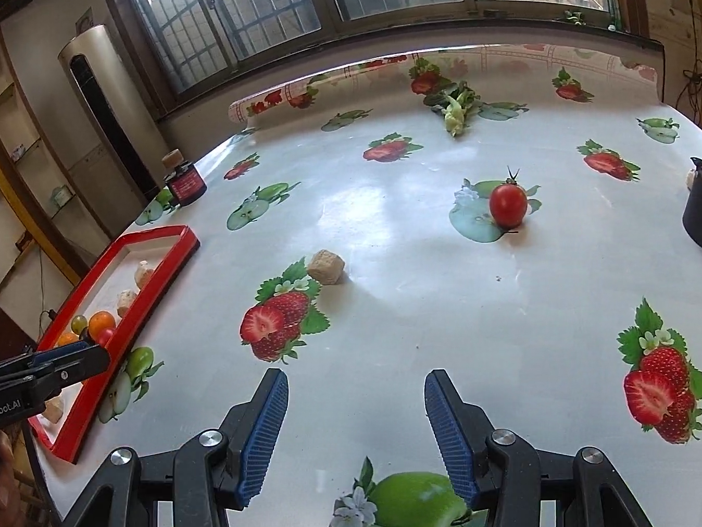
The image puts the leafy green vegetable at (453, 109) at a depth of thirty-five centimetres.
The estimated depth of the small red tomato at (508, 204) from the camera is twenty-one centimetres.
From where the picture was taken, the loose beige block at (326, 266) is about twenty-two centimetres away.
